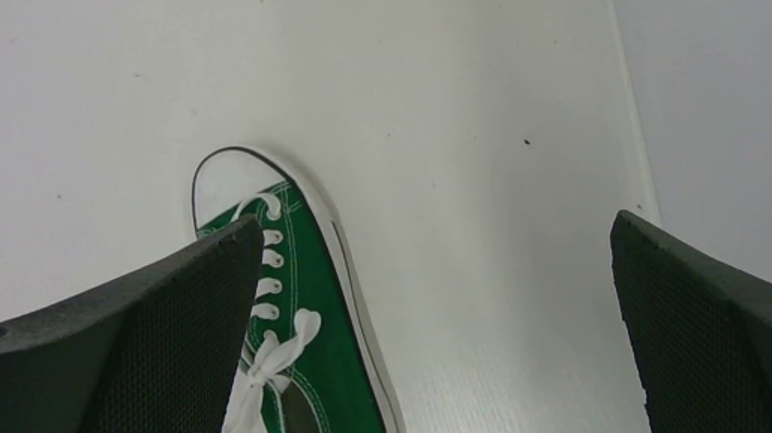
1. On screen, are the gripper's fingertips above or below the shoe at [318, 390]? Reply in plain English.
In the image, the gripper's fingertips are above the shoe at [318, 390].
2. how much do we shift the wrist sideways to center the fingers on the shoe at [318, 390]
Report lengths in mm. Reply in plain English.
The lateral shift required before the jaws line up with the shoe at [318, 390] is 68 mm to the left.
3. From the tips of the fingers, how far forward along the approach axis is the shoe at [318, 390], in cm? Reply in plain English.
Measured along the approach axis, the fingertips are short of the shoe at [318, 390] by 2.9 cm.
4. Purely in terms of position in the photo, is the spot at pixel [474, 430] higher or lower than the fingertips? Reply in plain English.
The spot at pixel [474, 430] is lower in the photo.
